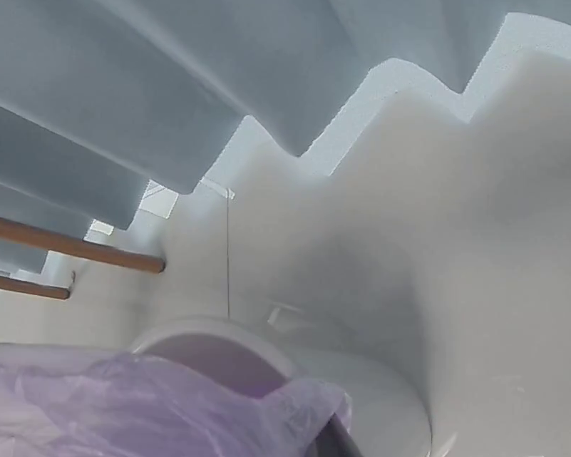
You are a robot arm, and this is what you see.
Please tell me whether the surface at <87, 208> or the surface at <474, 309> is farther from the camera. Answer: the surface at <87, 208>
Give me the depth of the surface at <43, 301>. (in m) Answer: 0.820 m
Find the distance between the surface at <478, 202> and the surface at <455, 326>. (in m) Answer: 0.134 m
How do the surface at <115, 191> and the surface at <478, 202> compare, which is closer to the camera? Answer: the surface at <478, 202>
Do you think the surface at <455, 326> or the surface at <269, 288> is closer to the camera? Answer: the surface at <455, 326>
